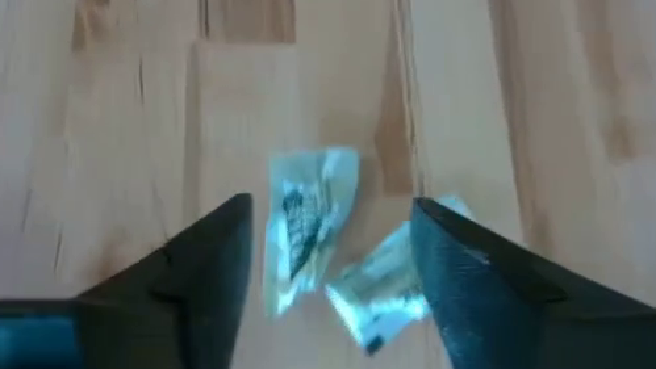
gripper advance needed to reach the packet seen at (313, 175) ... 0.049 meters
